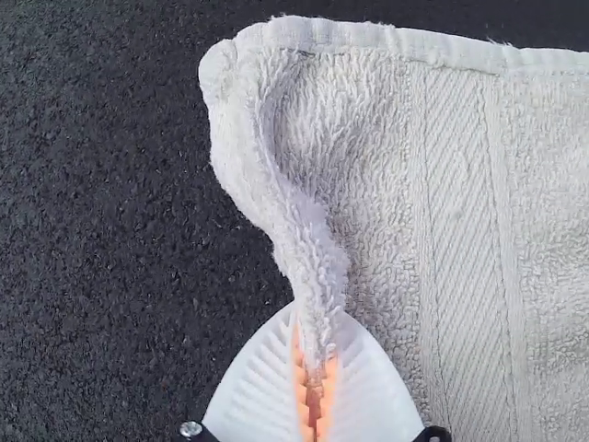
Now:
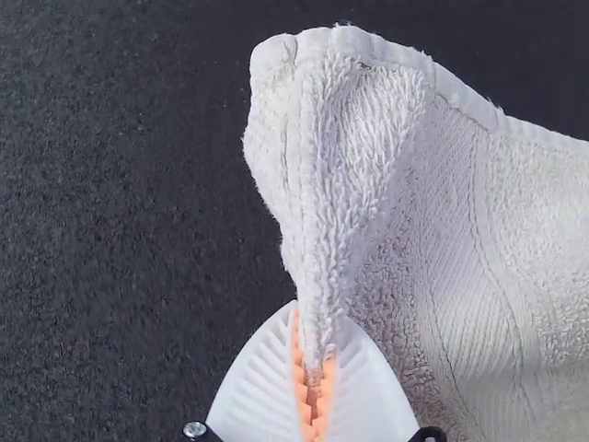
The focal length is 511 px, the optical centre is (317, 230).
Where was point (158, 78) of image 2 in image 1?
[26, 190]
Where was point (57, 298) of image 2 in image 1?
out of view
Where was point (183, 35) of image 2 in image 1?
[69, 110]
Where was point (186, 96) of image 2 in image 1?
[62, 232]
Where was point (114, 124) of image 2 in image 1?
out of view
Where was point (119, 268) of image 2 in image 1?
out of view
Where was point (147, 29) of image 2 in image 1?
[24, 92]
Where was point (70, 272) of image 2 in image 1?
out of view
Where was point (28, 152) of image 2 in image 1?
out of view
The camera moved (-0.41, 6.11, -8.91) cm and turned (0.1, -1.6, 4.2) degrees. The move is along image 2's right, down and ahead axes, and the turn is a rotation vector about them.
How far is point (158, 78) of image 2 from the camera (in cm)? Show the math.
In image 1: (26, 190)
Lens distortion: too large to triangulate
Estimated depth ≈ 20.2 cm
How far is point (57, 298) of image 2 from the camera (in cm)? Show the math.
In image 1: out of view, so can't triangulate
Estimated depth ≈ 18.2 cm
